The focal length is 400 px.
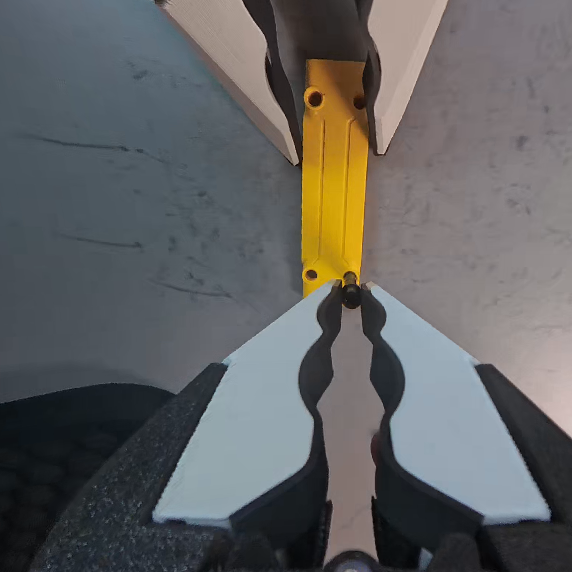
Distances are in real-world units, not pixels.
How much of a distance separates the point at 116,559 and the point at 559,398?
18.6cm

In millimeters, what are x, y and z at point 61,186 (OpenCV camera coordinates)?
(-86, -38, 185)

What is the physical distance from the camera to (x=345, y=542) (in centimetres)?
20.7

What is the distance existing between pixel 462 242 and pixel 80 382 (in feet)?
0.61

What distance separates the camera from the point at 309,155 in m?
0.15

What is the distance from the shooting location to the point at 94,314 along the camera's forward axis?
197 millimetres

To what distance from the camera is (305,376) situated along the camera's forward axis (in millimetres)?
92

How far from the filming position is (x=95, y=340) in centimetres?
20.1

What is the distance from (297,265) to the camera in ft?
0.57

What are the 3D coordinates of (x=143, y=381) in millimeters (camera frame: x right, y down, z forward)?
(-64, 47, 202)

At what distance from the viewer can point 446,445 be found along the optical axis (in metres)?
0.07

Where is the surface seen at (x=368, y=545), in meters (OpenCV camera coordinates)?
(0.046, 0.145, 0.205)

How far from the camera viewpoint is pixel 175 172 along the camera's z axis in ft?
0.57

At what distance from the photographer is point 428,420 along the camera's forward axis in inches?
2.91
